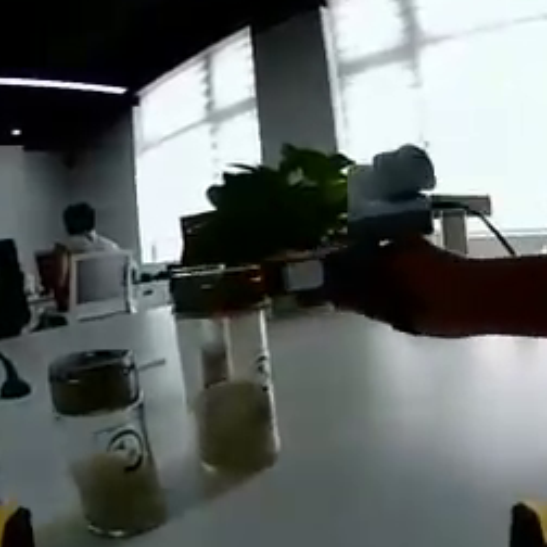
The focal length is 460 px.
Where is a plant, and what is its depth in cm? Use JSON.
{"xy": [287, 207], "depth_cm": 93.1}
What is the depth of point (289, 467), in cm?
26.8
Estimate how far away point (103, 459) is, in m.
0.193
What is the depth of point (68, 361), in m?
0.203
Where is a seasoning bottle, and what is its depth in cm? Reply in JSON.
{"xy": [94, 385], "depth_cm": 19.1}
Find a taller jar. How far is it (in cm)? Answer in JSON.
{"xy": [220, 302], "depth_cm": 25.2}
